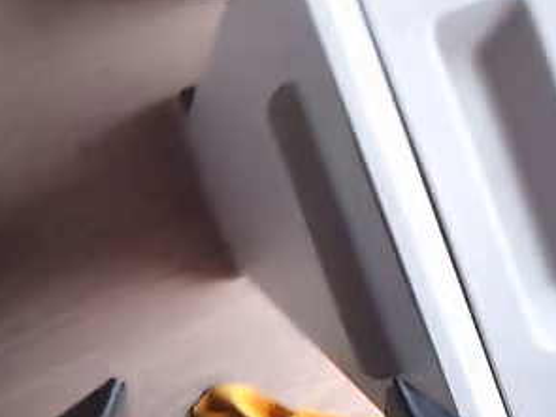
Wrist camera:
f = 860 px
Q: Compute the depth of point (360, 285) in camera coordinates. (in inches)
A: 10.8 in.
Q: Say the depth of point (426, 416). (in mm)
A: 115 mm.
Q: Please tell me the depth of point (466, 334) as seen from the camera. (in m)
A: 0.241 m.
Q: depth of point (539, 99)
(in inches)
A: 10.1 in.
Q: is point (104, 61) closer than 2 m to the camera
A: Yes.
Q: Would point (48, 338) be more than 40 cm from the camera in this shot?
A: Yes.
